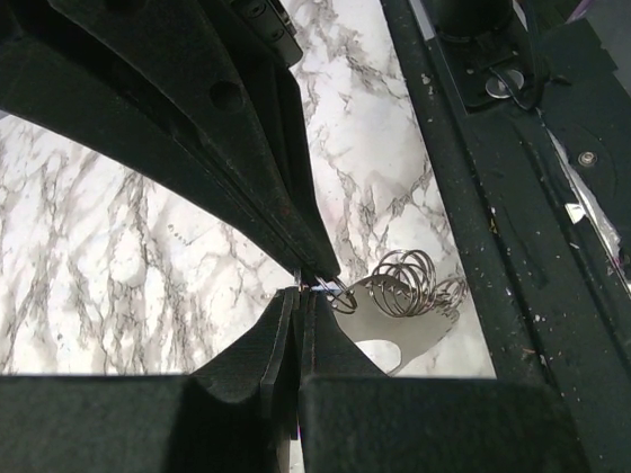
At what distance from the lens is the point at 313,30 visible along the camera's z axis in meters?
0.522

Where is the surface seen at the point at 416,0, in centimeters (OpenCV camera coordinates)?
(10.9, -25.5, 47.8)

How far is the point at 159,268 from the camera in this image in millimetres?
454

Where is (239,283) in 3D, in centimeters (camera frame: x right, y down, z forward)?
(-6.9, 4.3, 40.3)

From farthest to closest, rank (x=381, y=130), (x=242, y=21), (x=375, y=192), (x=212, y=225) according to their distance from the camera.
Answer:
1. (x=212, y=225)
2. (x=381, y=130)
3. (x=375, y=192)
4. (x=242, y=21)

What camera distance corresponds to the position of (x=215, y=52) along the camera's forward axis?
103 mm

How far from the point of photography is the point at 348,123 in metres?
0.435

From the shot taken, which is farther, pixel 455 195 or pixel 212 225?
pixel 212 225

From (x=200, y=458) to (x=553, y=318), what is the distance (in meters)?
0.301

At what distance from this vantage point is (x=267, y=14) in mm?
136

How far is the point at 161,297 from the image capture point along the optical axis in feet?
1.423

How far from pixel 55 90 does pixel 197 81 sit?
0.100 feet

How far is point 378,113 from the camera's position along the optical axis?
1.393 ft

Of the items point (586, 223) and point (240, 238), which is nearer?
point (586, 223)

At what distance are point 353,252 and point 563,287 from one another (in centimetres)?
15.7

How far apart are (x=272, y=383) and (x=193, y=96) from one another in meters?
0.072

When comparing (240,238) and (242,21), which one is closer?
(242,21)

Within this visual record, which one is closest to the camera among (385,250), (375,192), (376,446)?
(376,446)

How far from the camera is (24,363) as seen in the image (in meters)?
0.476

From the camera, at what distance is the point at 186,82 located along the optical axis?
0.345 feet

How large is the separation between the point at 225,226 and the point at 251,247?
0.142 ft

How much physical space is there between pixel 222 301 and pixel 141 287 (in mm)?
107

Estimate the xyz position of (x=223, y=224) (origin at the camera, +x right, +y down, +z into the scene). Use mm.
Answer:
(-91, -12, 443)
